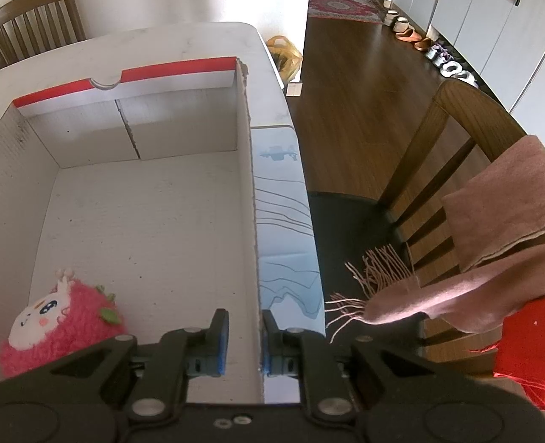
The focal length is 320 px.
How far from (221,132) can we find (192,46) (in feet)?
0.760

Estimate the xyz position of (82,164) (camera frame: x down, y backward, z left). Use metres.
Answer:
(-0.063, -0.283, 0.197)

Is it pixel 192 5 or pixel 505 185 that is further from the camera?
pixel 192 5

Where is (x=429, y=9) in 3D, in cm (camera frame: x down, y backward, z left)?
(-156.5, -172.7, -118.9)

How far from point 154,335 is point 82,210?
0.142 metres

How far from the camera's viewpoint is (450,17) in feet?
5.113

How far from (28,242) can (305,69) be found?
1638mm

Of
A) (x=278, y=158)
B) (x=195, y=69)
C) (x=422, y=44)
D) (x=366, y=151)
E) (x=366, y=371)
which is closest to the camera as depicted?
(x=366, y=371)

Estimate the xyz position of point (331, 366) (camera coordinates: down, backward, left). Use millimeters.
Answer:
(35, -71, -15)

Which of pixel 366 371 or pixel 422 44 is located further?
pixel 422 44

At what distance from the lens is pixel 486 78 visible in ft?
4.740

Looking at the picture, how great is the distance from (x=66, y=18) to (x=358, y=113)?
4.327 ft

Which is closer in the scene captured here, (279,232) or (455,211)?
(279,232)

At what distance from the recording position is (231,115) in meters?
0.255

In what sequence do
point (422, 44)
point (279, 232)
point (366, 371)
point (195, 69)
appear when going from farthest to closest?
point (422, 44) > point (279, 232) > point (195, 69) > point (366, 371)

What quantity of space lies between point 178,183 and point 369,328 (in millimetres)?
422

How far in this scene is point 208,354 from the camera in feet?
0.300

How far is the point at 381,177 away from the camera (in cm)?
123.8

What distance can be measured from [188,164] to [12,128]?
0.567ft

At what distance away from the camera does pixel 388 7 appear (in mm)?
2137

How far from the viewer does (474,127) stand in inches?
15.51

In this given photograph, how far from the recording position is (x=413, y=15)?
6.369ft

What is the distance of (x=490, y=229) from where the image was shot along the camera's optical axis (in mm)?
365
